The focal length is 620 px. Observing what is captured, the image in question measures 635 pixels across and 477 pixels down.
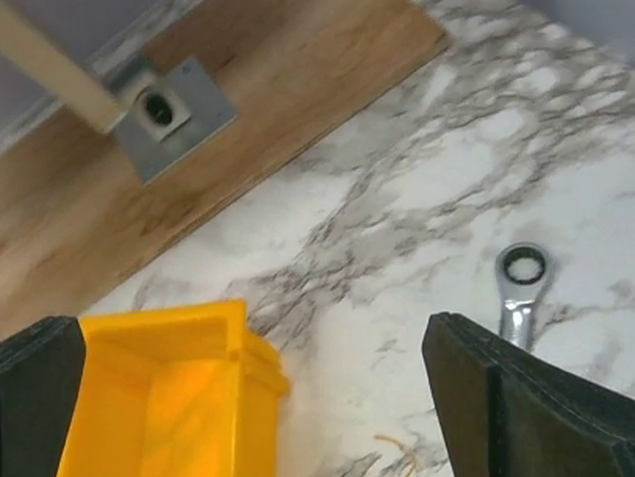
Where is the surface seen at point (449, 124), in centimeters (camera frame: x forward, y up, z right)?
(45.8, 8.3, 9.6)

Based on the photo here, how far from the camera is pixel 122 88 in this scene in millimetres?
479

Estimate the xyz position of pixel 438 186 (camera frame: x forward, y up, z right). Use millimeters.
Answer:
(437, 36, 84)

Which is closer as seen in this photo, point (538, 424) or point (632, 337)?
point (538, 424)

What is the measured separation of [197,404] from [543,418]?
14.18 inches

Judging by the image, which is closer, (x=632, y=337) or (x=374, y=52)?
(x=632, y=337)

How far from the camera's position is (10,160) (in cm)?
58.8

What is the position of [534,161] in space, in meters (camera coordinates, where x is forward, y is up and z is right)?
(0.423, 0.051, 0.145)

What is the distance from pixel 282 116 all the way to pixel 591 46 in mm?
232

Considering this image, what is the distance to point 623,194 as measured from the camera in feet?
1.291

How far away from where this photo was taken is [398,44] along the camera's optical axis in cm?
49.4

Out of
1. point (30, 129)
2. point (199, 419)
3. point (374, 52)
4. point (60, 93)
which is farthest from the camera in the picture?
point (30, 129)

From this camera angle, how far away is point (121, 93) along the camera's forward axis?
0.479m

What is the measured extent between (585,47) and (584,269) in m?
0.172

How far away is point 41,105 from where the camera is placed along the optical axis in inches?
25.02

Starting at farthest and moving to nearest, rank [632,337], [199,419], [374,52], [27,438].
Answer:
[374,52]
[199,419]
[632,337]
[27,438]

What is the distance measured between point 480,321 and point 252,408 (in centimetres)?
15.0

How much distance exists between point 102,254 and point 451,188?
280 millimetres

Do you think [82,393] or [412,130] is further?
[412,130]

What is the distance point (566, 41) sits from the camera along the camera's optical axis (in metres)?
0.457

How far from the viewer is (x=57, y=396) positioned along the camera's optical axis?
0.129 meters

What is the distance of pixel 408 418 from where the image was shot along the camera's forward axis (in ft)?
1.222

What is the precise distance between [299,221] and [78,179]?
22.1cm
